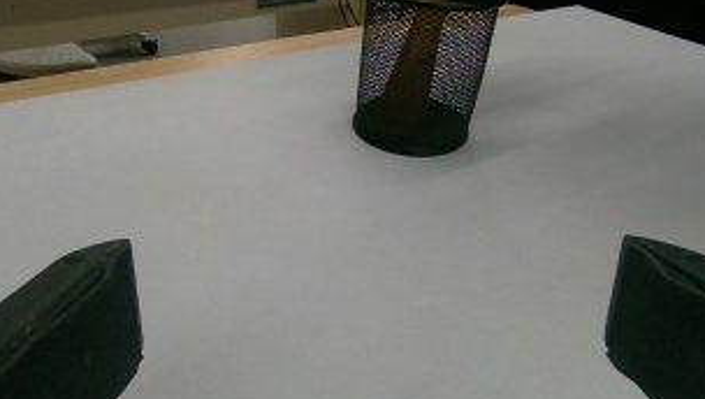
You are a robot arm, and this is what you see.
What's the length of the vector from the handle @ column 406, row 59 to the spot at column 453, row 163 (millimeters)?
Around 74 mm.
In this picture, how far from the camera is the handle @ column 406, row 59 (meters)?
Around 0.309 m.
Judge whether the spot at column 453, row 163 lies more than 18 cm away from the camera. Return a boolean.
True
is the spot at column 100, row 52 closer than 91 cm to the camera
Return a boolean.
False
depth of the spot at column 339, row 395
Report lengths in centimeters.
Around 18.8 cm.
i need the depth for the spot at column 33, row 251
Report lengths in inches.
Around 9.3 in.
